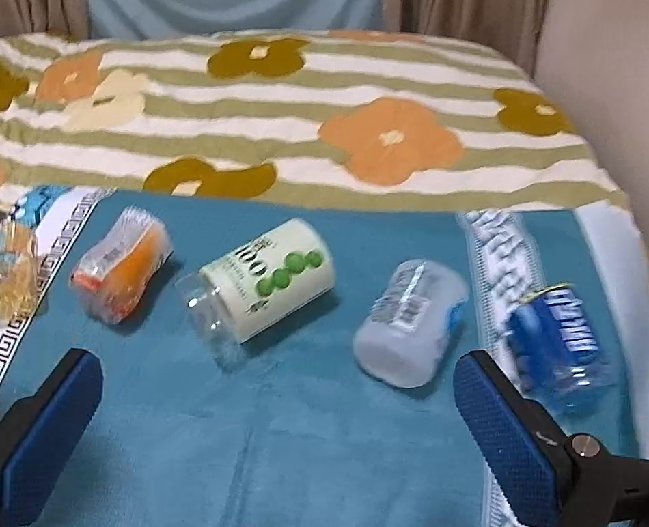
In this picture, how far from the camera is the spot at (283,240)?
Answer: 301 millimetres.
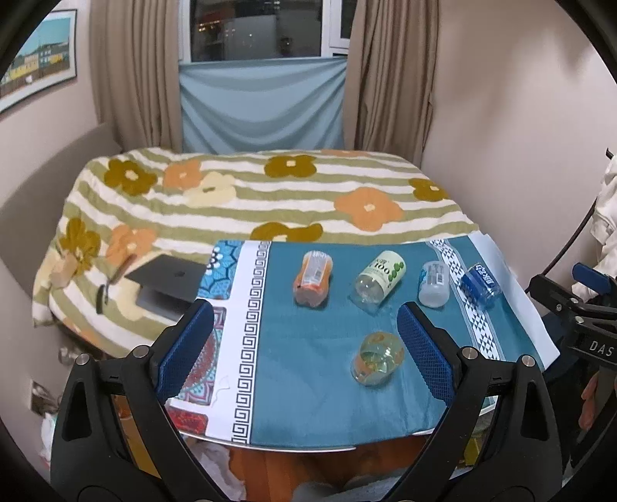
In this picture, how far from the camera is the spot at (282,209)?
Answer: 938 millimetres.
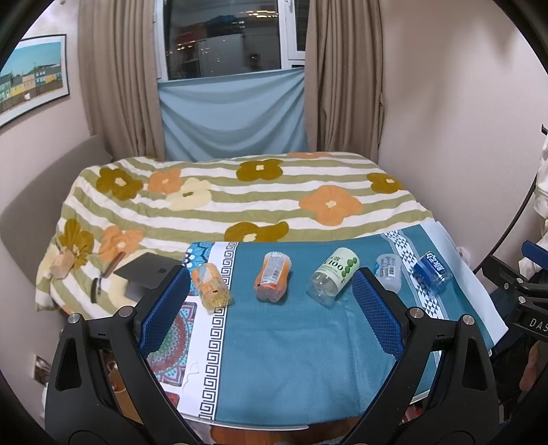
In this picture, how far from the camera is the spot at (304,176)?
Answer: 1119 millimetres.
